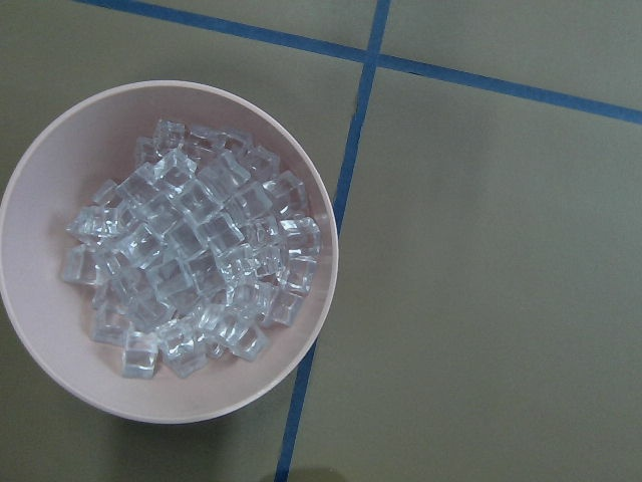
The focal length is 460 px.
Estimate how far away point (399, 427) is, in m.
0.373
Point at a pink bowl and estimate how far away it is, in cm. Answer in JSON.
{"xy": [85, 146], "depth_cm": 29.6}
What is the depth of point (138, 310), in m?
0.316
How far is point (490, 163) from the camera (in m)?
0.367
